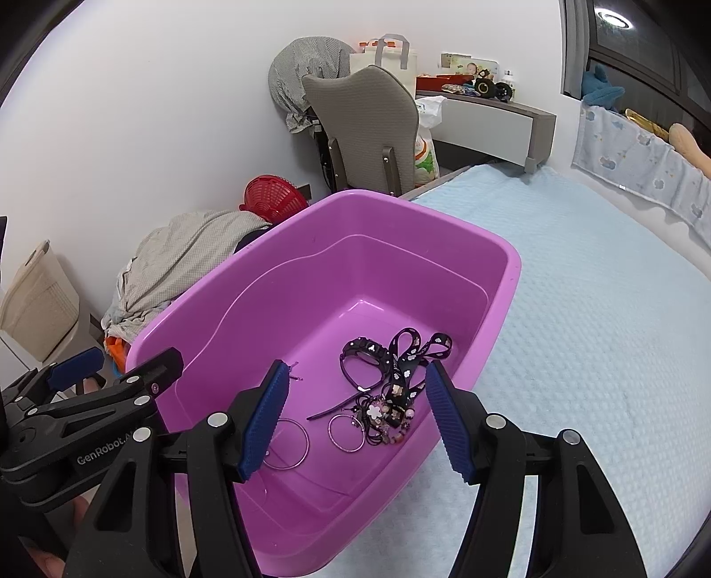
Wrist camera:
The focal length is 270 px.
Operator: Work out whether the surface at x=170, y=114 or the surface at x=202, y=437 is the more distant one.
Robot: the surface at x=170, y=114
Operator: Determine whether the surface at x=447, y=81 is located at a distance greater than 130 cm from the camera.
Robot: nope
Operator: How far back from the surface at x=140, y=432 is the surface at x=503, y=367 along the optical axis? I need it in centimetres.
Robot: 29.2 cm
